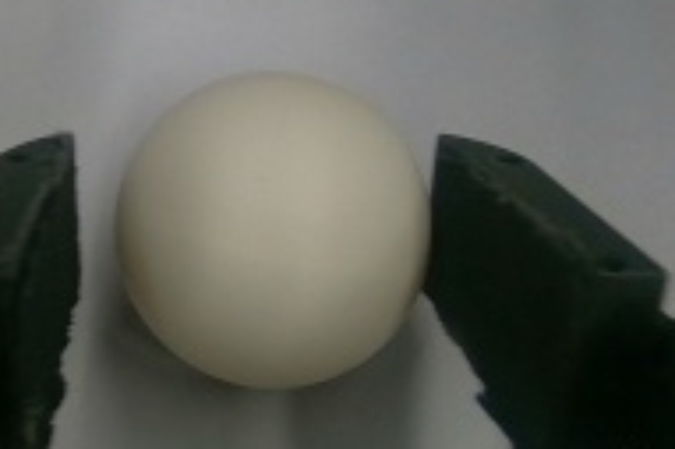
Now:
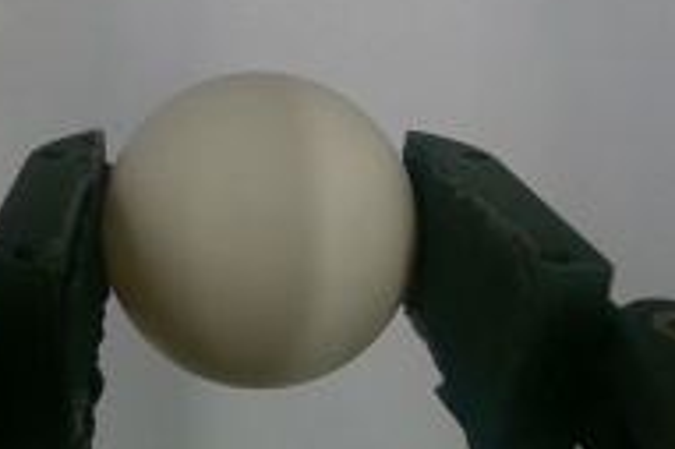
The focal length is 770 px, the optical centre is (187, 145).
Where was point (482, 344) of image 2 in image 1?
on the gripper
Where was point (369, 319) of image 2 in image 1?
on the gripper
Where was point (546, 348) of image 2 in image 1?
on the gripper
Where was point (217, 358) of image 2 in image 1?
on the gripper
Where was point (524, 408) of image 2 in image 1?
on the gripper
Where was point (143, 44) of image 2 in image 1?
out of view
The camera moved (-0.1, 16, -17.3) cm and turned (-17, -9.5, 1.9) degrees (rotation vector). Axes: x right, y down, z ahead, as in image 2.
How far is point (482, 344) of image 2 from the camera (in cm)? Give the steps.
Match in image 1: it moves with the camera, so can't triangulate
Depth ≈ 7.0 cm
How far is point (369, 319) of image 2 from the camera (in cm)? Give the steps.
Match in image 1: it moves with the camera, so can't triangulate
Depth ≈ 7.9 cm
